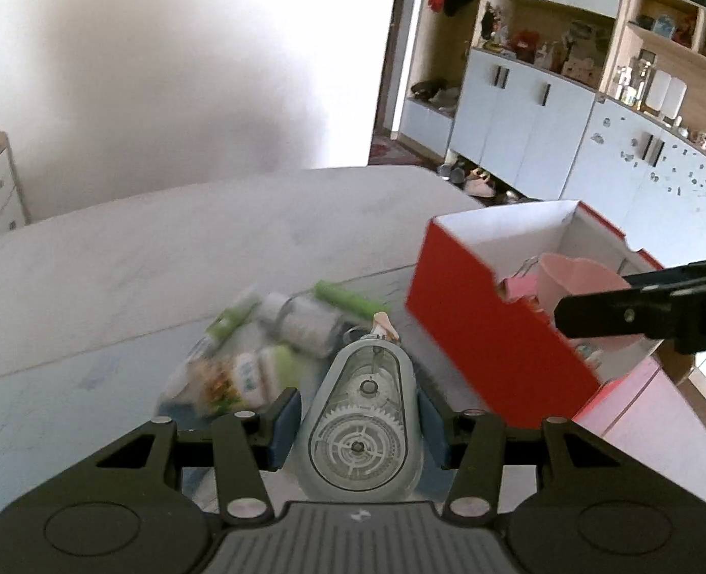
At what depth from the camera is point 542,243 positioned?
45.8 cm

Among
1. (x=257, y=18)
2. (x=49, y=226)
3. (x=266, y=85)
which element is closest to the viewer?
(x=49, y=226)

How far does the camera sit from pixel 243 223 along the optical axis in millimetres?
474

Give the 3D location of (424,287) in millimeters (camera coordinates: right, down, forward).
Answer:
(67, 0, 358)

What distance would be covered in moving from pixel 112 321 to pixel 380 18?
4.099 ft

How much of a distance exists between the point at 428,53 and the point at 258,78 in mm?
2163

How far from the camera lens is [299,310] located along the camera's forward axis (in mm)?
320

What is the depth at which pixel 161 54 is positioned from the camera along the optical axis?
0.834 m

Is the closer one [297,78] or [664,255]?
[297,78]

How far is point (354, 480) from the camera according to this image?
107mm

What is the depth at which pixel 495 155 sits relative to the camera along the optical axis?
2.212m

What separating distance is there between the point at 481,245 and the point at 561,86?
1.913 metres

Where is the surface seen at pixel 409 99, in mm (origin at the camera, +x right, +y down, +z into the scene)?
(443, -1507, 2776)

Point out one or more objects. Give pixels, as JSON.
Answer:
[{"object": "clear correction-tape dispenser", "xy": [361, 414]}]

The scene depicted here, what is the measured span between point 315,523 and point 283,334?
10.54 inches

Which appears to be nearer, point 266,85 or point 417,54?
point 266,85

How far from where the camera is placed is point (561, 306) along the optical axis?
15.2cm

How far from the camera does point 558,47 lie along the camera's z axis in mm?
1787
